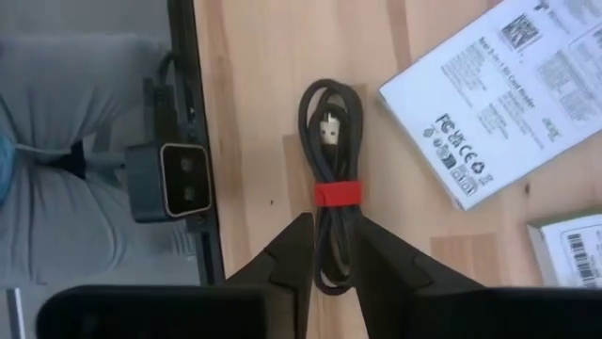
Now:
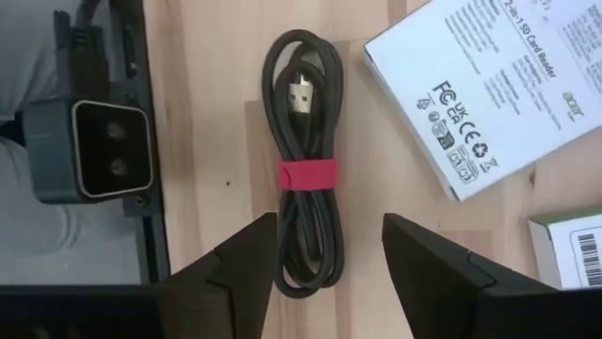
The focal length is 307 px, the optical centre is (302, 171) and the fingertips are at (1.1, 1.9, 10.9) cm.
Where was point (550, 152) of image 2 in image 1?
[538, 166]
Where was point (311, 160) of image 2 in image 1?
[340, 182]
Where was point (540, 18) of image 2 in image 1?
[517, 62]
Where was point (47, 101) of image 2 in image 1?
[142, 145]
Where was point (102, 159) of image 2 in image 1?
[178, 187]
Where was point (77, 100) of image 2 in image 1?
[162, 144]
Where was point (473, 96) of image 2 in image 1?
[468, 125]
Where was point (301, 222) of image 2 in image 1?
[334, 232]
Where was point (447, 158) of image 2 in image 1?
[450, 175]
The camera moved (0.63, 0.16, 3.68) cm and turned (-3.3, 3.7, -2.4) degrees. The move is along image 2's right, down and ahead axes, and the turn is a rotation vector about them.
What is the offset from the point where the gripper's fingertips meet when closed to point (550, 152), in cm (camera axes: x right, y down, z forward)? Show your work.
In image 1: (538, 166)
Lens distortion: small
With the camera's turn undone = (538, 166) rotated by (3.3, -3.7, 2.4) degrees = (509, 158)
Shift in x = 509 − 550 = -41 px
Pixels from centre = 509 − 302 = 207 px
Depth = (focal length × move right − pixels from centre × move ahead) ÷ shift = (307 × 0.63 − 207 × 3.68) ÷ (-41) = (193.41 − 761.76) ÷ (-41) = -568.35 ÷ (-41) = 13.9 cm
Right of the camera ≈ 11.4 cm
Down from the camera ≈ -0.9 cm
From the fingertips = (right, down, depth) − fingertips = (11.4, -0.9, 13.9) − (1.1, 1.9, 10.9) = (10.3, -2.8, 3.0) cm
Is that point where the fingertips would close? no
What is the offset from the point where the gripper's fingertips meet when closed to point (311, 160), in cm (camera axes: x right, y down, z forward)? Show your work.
In image 1: (340, 182)
Lens distortion: small
With the camera's turn undone = (340, 182) rotated by (3.3, -3.7, 2.4) degrees = (320, 165)
Shift in x = 320 − 311 = 9 px, too small to triangulate
Depth ≈ 14.0 cm
Right of the camera = (x − centre x) × depth ÷ focal length = (311 − 302) × 14.0 ÷ 307 = 0.4 cm
Down from the camera = (y − centre y) × depth ÷ focal length = (160 − 171) × 14.0 ÷ 307 = -0.5 cm
From the fingertips = (right, down, depth) − fingertips = (0.4, -0.5, 14.0) − (1.1, 1.9, 10.9) = (-0.7, -2.4, 3.1) cm
Is that point where the fingertips would close? no
